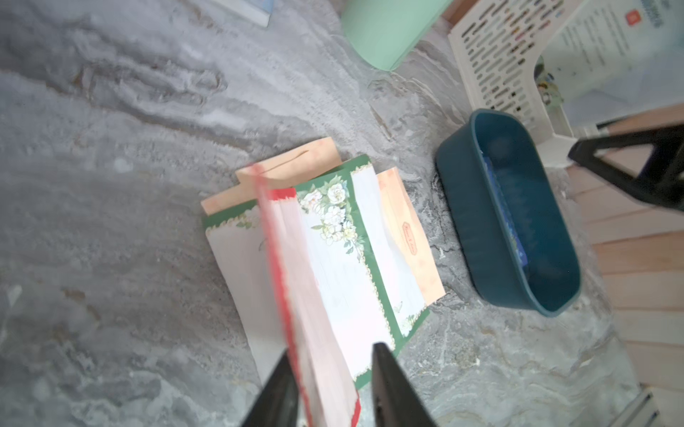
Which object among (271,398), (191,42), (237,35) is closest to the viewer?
(271,398)

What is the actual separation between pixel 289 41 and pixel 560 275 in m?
0.444

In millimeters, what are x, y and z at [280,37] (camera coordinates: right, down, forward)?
(-61, -186, 262)

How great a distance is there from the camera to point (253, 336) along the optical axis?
0.175 meters

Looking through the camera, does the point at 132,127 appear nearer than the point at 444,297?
Yes

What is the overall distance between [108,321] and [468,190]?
0.342 meters

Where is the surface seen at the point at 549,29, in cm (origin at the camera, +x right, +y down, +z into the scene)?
(29.6, -24.6, 33.0)

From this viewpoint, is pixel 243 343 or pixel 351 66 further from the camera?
pixel 351 66

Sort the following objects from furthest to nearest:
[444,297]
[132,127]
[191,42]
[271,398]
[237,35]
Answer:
1. [444,297]
2. [237,35]
3. [191,42]
4. [132,127]
5. [271,398]

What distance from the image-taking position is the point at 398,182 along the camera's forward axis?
239 mm

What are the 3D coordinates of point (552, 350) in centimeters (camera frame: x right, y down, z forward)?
(32.4, 18.4, 35.6)

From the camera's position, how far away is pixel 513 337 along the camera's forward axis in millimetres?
320

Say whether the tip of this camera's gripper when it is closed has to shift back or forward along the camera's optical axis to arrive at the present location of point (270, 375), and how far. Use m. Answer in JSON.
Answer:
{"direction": "back", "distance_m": 0.018}

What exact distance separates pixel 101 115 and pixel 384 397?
0.237 metres

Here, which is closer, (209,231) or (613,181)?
(209,231)

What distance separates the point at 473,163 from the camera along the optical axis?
27.7 centimetres

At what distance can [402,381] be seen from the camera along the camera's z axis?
73 millimetres

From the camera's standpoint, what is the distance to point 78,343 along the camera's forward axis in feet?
0.448

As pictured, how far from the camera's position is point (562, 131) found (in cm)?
38.5

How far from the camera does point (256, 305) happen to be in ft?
0.579

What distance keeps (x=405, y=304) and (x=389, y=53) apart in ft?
0.939

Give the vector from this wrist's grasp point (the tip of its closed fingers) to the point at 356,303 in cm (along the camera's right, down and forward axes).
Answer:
(1.7, 1.7, 10.8)

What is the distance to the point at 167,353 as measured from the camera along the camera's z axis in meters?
0.153

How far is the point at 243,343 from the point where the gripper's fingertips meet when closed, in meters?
0.109

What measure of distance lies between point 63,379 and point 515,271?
36.3 centimetres

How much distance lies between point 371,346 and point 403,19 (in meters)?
0.316

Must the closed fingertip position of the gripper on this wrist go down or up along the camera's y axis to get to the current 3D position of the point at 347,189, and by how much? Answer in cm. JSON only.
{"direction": "up", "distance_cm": 7.4}
